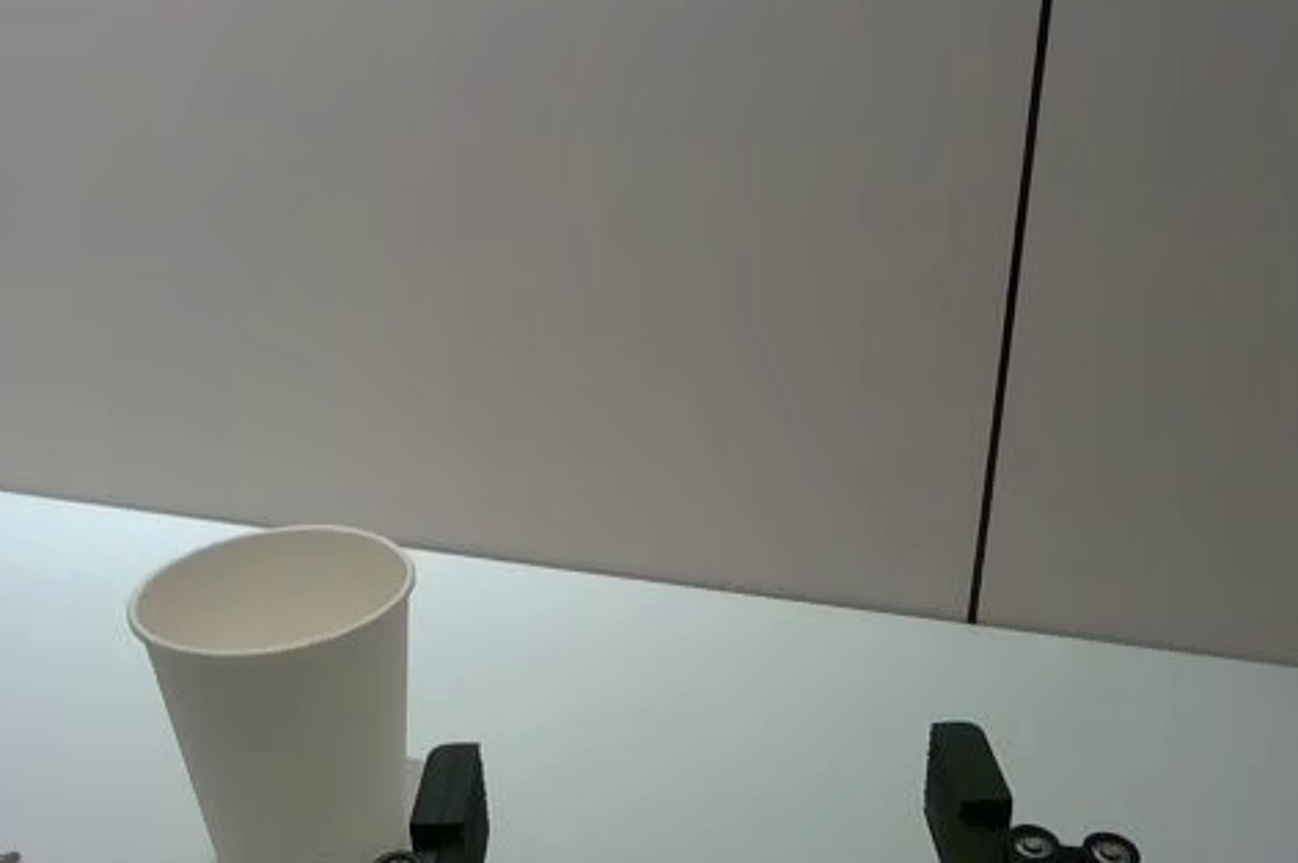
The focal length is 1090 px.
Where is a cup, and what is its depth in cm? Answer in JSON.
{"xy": [290, 784], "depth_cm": 33.6}
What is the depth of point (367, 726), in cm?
34.6
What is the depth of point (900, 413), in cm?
53.0
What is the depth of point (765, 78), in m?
0.486
